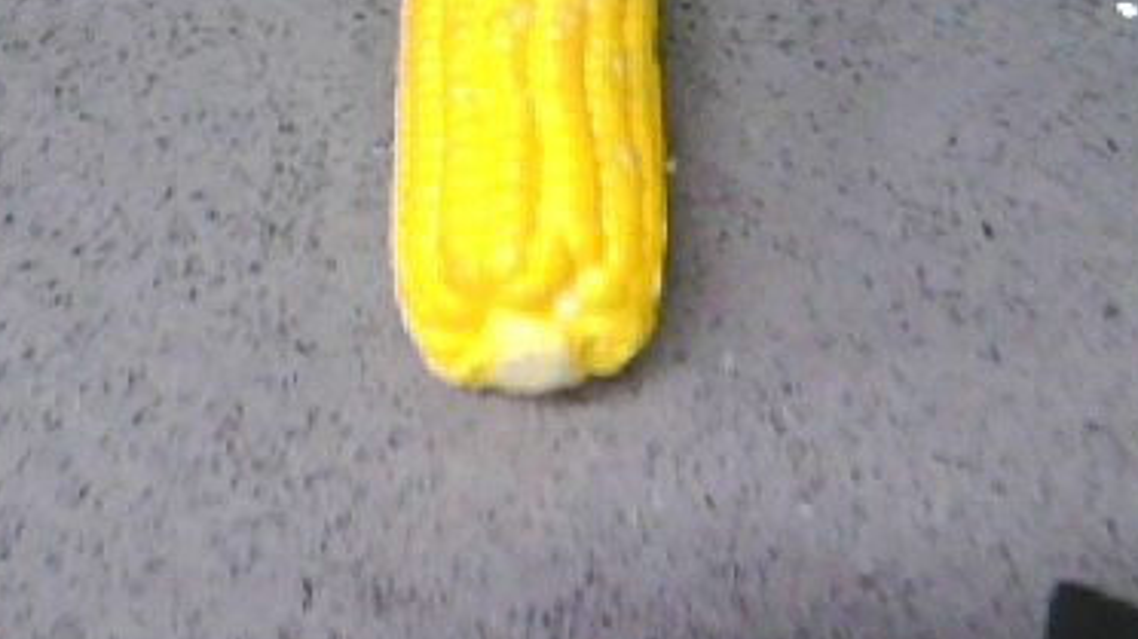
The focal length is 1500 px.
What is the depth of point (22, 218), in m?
0.292
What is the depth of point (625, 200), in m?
0.246
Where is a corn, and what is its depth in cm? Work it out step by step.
Pixel: (527, 93)
Opposite edges: (402, 21), (656, 21)
Size in pixels = 656 - 402 = 254 px
Physical size ≈ 4.5 cm
Depth = focal length · physical size / size in pixels = 1500 · 4.5 / 254 = 26.6 cm
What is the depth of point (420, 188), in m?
0.250
